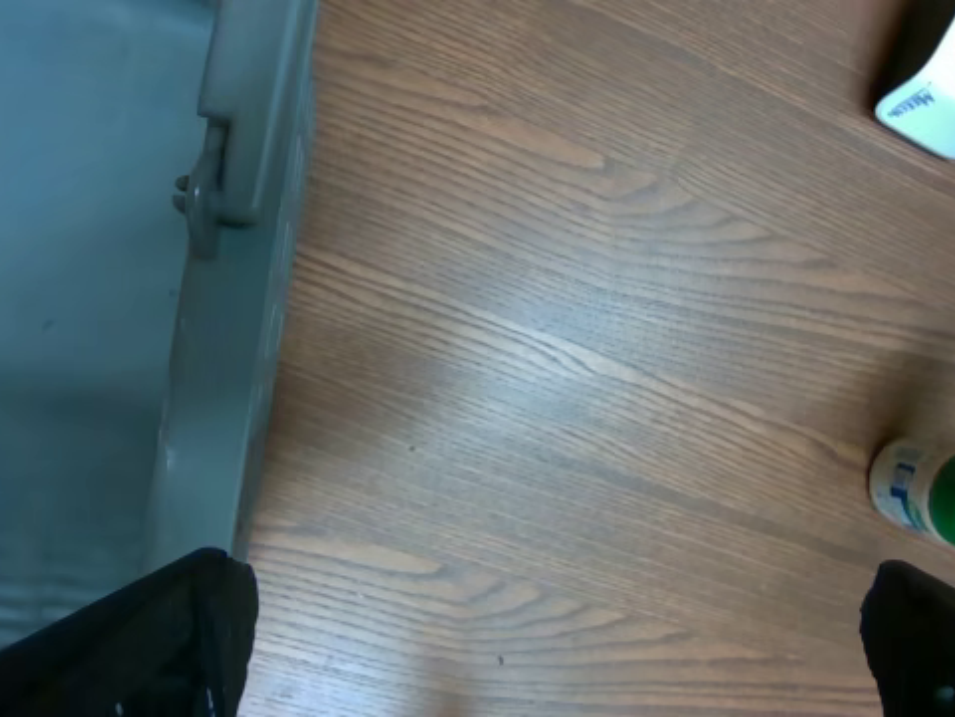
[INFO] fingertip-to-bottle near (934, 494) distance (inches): 16.2
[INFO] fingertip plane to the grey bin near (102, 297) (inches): 10.5
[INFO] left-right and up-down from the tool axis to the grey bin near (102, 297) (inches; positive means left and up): [+10.0, -2.1]
